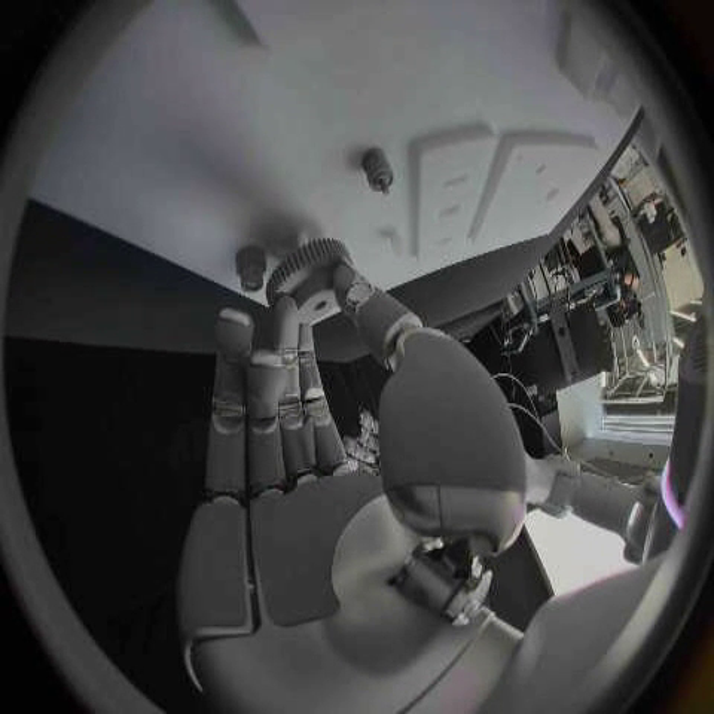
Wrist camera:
Q1. What's the camera-distance offset of the spot at pixel <396, 269> beyond the spot at pixel <234, 249>? Answer in a sentence.
A1. How much farther the spot at pixel <396, 269> is than the spot at pixel <234, 249> from the camera: 102 millimetres.

Q2. The spot at pixel <234, 249> is how far from the peg at <250, 268>? Answer in a sentence.
A2. The spot at pixel <234, 249> lies at a distance from the peg at <250, 268> of about 20 millimetres.

Q3. Which has the lower depth value, the peg at <250, 268> or the spot at pixel <408, 261>? Answer in a sentence.
A3. In this photo, of the peg at <250, 268> and the spot at pixel <408, 261>, the one closer to the camera is the peg at <250, 268>.

Q4. Say whether the spot at pixel <204, 201> is located less than 62 millimetres from the camera that shot this. (Y/N)
A4. N

Q5. If you measured from the camera, would the spot at pixel <429, 287> or the spot at pixel <461, 156> be closer? Answer in a sentence.
A5. Looking at the spot at pixel <429, 287> and the spot at pixel <461, 156>, the camera sits closer to the spot at pixel <461, 156>.

Q6. What's the camera depth reading for the spot at pixel <442, 289>? Answer in a sentence.
A6. Relative to the camera, the spot at pixel <442, 289> sits at a depth of 327 millimetres.

